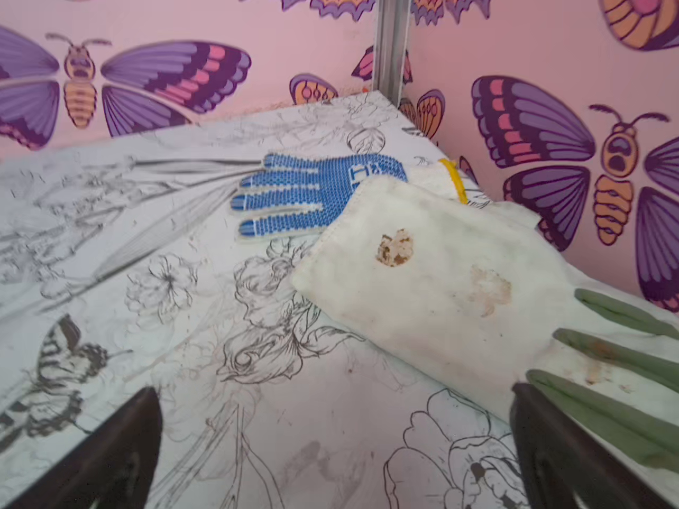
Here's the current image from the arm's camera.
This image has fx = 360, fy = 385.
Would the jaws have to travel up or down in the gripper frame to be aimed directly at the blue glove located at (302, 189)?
down
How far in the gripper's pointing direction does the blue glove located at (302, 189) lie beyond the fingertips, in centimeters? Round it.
24 centimeters
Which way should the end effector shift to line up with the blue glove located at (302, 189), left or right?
left
